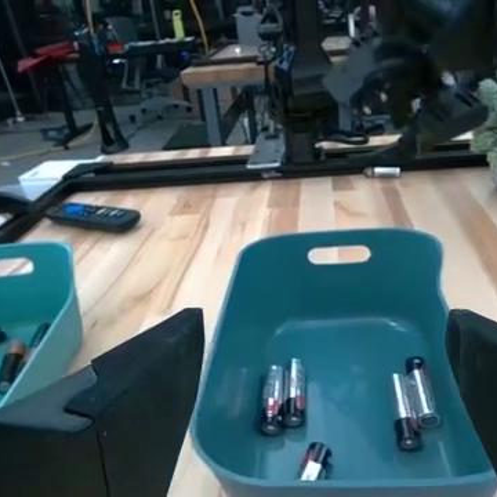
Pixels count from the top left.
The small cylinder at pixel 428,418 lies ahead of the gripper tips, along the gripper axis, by 0.12 metres.
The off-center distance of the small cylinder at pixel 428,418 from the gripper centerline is 0.07 metres to the right.
